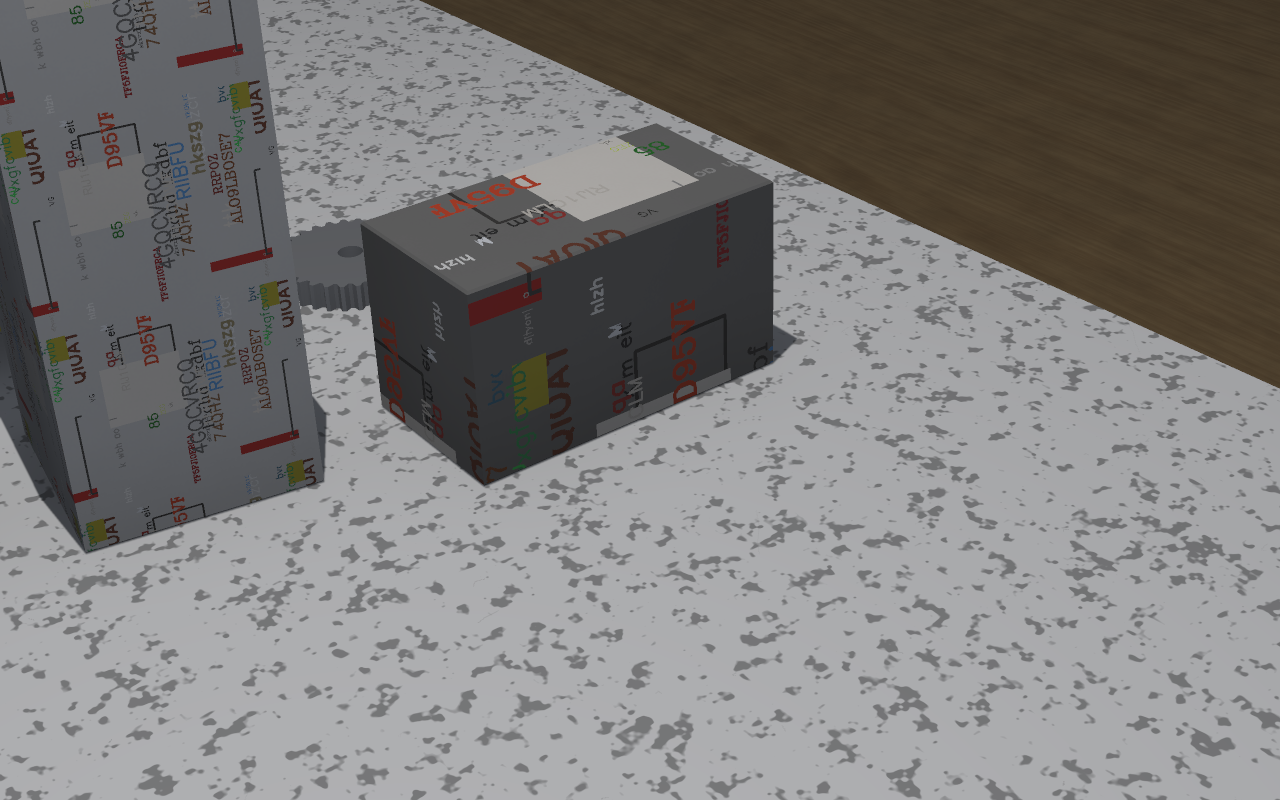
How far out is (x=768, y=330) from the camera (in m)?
0.660

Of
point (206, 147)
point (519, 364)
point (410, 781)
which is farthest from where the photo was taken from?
point (519, 364)

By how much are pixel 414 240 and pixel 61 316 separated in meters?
0.110

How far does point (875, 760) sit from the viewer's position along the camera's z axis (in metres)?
0.499

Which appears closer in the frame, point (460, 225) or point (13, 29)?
point (13, 29)

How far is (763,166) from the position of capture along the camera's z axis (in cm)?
80.3

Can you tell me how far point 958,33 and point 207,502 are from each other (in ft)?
8.381

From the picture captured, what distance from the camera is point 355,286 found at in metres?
0.705

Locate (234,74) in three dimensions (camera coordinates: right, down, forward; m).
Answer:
(-0.111, -0.089, 0.540)

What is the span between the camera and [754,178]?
2.081 ft

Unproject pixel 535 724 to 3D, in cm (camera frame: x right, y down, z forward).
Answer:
(-2.7, 8.4, 51.5)

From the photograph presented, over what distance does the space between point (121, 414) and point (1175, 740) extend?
30.5 cm

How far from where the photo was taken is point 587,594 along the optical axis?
56.2 centimetres

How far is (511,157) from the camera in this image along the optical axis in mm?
818

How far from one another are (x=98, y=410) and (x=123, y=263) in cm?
4.6

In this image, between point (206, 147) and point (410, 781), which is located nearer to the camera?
point (410, 781)

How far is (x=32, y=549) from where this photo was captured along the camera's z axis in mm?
590

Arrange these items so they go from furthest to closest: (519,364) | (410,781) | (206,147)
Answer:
(519,364) > (206,147) > (410,781)

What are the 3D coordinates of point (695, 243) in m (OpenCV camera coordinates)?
(0.017, -0.049, 0.623)

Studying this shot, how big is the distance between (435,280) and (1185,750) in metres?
0.250

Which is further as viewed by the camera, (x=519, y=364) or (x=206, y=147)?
(x=519, y=364)

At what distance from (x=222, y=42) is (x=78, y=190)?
0.183 feet

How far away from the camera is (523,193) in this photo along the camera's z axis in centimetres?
63.0
